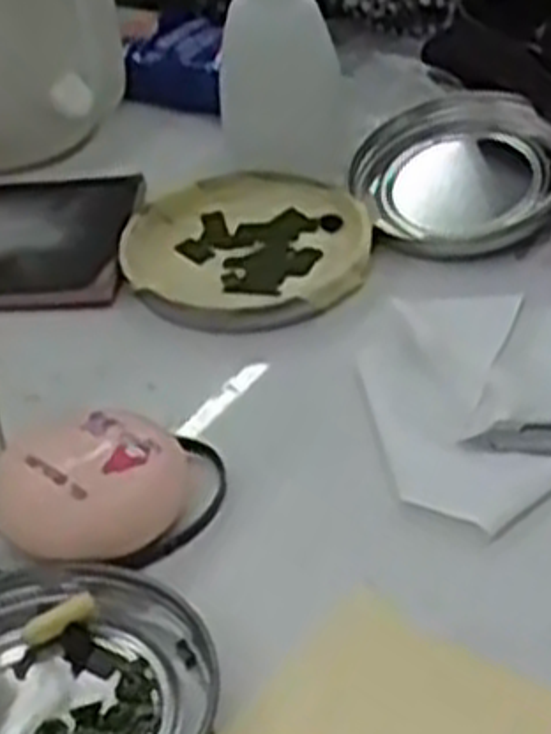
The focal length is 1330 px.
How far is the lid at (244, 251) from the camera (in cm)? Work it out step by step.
Endpoints: (117, 251), (370, 251)
Real size ≈ 8.4 cm
Apparent size = 370 - 117 = 253 px
Depth = focal length · real size / apparent size = 1330 · 8.4 / 253 = 44.2 cm
